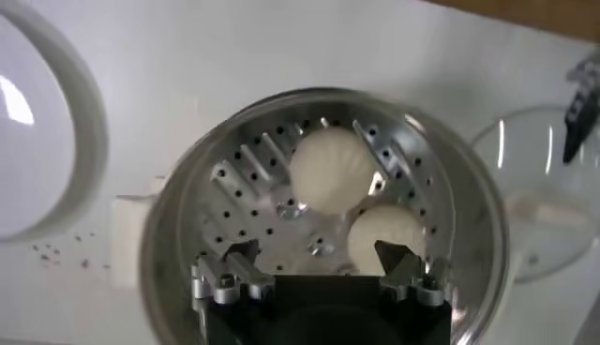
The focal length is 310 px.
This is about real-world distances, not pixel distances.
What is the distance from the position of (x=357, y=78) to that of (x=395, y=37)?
0.071 metres

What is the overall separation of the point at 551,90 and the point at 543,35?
79 mm

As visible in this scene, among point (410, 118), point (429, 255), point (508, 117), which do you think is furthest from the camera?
point (508, 117)

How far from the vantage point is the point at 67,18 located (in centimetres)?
37.2

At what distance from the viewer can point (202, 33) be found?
0.387m

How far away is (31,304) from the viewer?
47.4 centimetres

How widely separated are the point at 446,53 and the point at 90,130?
19.43 inches

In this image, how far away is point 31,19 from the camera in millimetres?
370

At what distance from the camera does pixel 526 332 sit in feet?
1.836

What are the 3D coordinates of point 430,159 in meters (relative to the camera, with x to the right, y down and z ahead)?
(0.123, -0.013, 0.296)

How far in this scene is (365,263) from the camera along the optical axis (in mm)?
291

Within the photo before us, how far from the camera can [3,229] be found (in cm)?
43.2

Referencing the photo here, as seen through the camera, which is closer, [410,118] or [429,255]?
[410,118]

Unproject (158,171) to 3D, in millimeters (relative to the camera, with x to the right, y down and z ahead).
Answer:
(-204, -4, 431)

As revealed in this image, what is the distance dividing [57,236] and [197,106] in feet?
0.947

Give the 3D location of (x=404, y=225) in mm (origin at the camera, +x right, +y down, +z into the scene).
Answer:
(93, 47, 282)

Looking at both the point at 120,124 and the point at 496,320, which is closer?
the point at 120,124

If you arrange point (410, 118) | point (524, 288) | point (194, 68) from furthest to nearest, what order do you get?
point (524, 288)
point (194, 68)
point (410, 118)

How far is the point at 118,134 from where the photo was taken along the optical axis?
0.414 m

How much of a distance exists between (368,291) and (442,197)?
0.195m

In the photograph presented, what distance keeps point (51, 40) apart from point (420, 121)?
446 mm

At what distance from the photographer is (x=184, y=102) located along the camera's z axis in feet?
1.339
